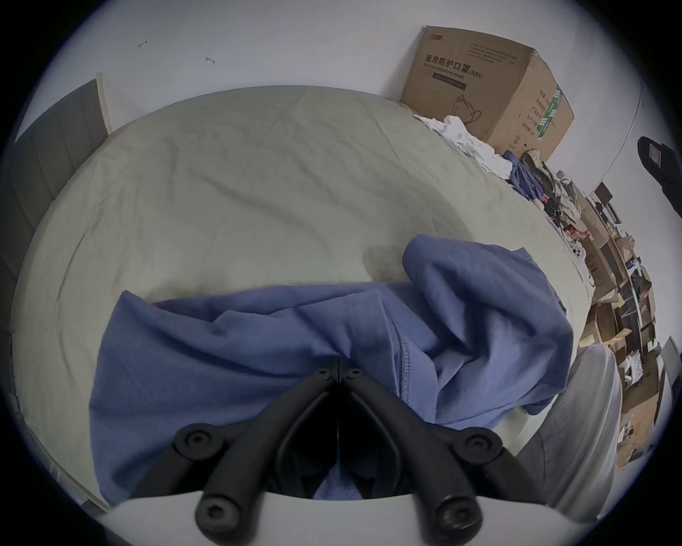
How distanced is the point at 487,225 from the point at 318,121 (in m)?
0.363

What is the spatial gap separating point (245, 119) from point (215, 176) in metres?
0.225

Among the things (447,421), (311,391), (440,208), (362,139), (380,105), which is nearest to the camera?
(311,391)

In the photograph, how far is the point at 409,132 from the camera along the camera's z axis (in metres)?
0.408

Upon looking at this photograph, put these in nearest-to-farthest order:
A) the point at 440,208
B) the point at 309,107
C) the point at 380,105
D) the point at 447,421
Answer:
1. the point at 447,421
2. the point at 440,208
3. the point at 309,107
4. the point at 380,105

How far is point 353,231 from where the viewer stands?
0.601ft

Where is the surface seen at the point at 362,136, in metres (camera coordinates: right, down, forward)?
(0.040, -0.256, 0.319)

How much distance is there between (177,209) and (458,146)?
0.692 meters

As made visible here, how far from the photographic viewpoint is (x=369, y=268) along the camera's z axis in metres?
0.166

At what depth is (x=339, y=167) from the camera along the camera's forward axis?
0.240m

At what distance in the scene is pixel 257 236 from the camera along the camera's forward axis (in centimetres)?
16.1

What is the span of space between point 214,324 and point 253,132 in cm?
32.1

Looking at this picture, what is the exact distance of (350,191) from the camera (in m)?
0.215

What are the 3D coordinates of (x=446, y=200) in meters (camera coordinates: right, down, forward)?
(0.152, -0.106, 0.254)

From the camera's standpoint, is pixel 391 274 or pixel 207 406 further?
pixel 391 274

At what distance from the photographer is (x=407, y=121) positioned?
1.587 feet

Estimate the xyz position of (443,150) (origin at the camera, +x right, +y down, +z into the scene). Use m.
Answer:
(0.251, -0.301, 0.394)

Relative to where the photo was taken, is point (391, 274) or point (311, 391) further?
point (391, 274)

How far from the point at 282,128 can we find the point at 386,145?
190 mm

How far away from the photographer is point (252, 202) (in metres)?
0.181

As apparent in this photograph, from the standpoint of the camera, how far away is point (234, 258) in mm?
147

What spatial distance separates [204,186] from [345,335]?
22.1 cm

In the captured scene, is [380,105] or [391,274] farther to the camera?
[380,105]
